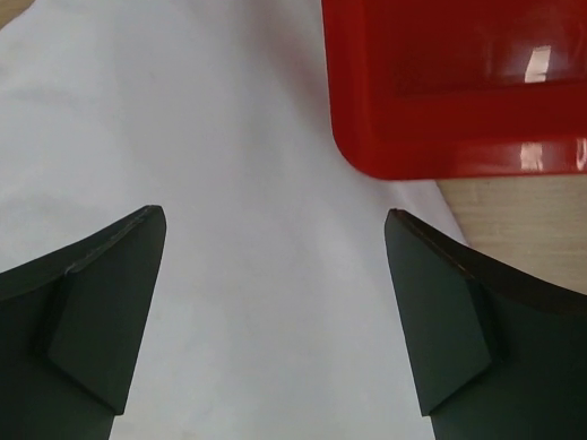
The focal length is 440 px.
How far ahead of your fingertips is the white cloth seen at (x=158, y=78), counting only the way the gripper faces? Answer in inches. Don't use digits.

four inches

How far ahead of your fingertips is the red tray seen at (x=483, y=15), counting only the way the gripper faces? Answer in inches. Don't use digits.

four inches

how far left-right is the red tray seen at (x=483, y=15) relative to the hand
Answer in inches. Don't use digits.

right: four inches

